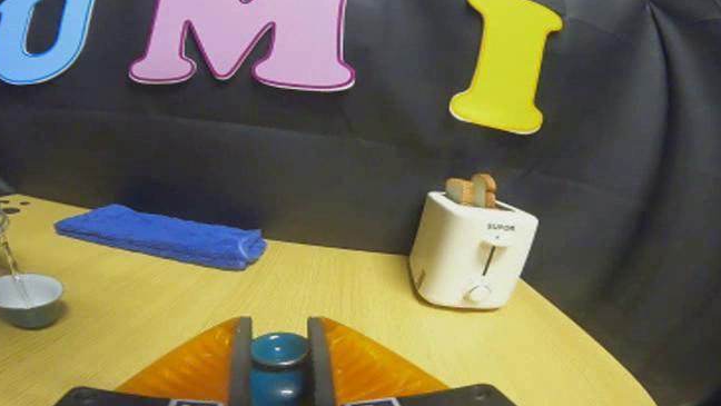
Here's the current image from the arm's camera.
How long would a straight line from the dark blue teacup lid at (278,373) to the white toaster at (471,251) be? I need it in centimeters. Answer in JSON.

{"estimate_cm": 33.1}

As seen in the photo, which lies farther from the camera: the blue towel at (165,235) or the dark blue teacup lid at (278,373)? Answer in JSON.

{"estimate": "blue towel"}

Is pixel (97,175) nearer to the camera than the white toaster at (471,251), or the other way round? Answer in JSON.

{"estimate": "white toaster at (471,251)"}

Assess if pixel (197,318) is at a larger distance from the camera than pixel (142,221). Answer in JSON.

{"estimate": false}

